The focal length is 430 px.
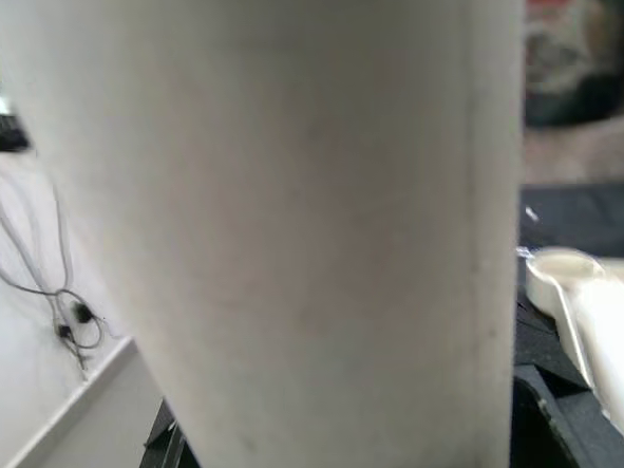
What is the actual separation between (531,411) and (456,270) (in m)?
0.028

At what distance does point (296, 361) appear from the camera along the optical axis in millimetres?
51

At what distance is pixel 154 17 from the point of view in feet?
0.125

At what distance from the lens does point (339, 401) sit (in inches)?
2.10

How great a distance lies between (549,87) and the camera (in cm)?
85.2

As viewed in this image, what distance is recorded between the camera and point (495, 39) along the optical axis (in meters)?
0.046

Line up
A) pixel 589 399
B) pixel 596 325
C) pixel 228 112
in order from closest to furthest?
pixel 228 112
pixel 589 399
pixel 596 325

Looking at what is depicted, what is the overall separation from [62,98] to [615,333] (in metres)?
0.334

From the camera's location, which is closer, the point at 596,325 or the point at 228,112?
the point at 228,112

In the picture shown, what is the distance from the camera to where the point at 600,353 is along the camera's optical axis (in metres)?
0.270

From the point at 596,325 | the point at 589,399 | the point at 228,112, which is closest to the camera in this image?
the point at 228,112

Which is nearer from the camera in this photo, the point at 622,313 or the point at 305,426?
the point at 305,426

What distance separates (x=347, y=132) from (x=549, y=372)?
5.1 cm

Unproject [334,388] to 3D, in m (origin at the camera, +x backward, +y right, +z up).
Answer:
(-0.053, 0.003, -0.019)

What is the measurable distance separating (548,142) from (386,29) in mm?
987

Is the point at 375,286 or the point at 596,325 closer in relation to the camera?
the point at 375,286

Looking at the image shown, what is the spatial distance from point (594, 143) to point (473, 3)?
3.313ft

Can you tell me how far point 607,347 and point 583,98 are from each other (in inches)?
30.91

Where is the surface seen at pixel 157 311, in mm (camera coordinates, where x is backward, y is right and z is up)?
(-52, -19, -9)

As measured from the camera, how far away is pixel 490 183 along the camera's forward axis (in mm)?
50

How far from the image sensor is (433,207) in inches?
1.86

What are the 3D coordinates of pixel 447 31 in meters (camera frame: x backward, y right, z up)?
(-0.043, 0.014, 0.020)

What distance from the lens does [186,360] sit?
54mm
